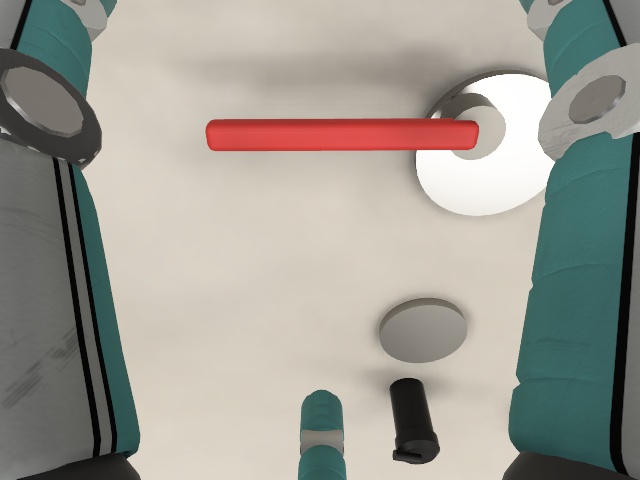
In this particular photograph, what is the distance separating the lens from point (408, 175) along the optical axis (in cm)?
27.9

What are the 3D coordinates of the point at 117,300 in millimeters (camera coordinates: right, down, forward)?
(-157, 47, 343)

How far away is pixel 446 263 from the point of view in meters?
0.32

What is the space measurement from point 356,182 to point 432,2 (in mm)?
107

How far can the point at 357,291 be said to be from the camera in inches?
13.35

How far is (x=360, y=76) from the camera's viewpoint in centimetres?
24.2

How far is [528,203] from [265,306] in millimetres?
204

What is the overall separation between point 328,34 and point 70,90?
0.19 m

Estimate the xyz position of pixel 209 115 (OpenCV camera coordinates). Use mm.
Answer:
(-64, -72, 255)

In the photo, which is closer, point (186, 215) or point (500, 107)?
point (500, 107)

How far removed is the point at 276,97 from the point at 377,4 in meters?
0.07

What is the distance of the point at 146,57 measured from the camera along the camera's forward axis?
236 millimetres

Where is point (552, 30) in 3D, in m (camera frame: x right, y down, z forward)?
(0.040, -0.036, 0.076)

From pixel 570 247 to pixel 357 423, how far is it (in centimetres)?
44.1

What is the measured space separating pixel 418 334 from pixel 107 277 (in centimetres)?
32.8

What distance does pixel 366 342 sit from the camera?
0.38 m

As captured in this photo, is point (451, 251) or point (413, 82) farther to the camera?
point (451, 251)

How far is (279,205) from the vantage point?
0.958ft

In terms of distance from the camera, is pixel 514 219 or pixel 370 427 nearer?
pixel 514 219

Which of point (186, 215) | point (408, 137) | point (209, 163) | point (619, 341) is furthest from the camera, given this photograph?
point (186, 215)

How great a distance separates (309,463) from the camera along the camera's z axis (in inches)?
6.28

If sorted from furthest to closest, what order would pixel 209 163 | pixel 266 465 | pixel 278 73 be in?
pixel 266 465, pixel 209 163, pixel 278 73

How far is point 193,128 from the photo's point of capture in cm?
26.0
